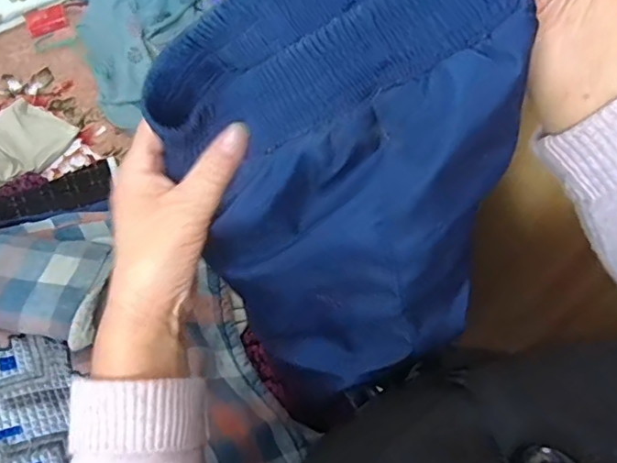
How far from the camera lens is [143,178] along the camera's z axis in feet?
0.965

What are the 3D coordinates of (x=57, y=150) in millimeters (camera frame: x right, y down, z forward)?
(-472, -151, 967)

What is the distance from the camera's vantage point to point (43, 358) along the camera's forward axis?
474 millimetres

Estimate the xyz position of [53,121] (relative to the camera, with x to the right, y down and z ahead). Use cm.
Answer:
(-49.3, -21.2, 99.2)

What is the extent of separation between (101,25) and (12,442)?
0.900m

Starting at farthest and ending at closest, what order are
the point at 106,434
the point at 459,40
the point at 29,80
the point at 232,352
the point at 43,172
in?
the point at 29,80 → the point at 43,172 → the point at 232,352 → the point at 106,434 → the point at 459,40

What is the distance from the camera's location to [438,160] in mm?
237

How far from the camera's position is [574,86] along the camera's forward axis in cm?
27.2

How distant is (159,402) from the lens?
0.285 m

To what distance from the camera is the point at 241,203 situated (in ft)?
0.958

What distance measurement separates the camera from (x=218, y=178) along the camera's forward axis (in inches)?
11.47

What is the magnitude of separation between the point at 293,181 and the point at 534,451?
0.152 m

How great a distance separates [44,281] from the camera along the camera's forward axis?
0.488 metres

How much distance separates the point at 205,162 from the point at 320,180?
0.067 m

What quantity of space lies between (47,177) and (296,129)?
0.825 metres

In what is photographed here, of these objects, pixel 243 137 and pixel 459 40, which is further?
pixel 243 137

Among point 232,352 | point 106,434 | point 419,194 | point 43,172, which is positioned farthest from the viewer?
point 43,172

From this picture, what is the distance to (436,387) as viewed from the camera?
0.947 feet

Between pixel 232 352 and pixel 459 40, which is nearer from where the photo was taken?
pixel 459 40

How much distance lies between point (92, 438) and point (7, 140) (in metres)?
0.859

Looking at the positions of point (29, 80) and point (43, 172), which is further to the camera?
point (29, 80)

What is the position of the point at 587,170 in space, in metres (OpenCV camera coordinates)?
(0.141, -0.032, 0.286)

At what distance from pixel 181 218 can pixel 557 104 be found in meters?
0.203
